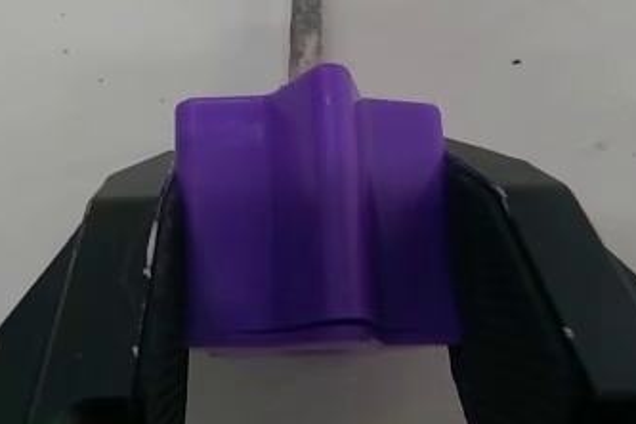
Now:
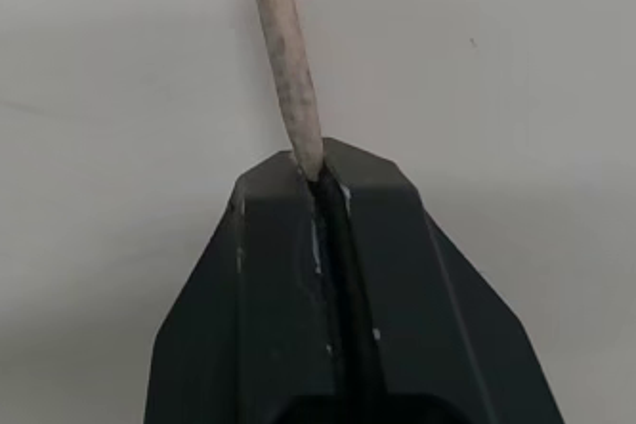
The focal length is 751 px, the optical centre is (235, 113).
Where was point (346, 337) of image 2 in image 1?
on the gripper
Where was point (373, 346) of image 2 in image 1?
on the gripper
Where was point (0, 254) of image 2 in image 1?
out of view
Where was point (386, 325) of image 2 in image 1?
on the gripper
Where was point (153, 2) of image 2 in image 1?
hidden
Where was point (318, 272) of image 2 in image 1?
on the gripper
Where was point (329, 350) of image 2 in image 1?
on the gripper
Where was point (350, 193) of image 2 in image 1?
on the gripper
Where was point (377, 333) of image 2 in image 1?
on the gripper
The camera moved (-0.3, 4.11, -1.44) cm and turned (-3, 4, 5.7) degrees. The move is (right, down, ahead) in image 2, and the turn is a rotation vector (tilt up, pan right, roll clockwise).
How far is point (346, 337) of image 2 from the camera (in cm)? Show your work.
Match in image 1: it moves with the camera, so can't triangulate
Estimated depth ≈ 6.8 cm
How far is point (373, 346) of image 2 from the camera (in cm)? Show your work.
Match in image 1: it moves with the camera, so can't triangulate
Estimated depth ≈ 6.2 cm
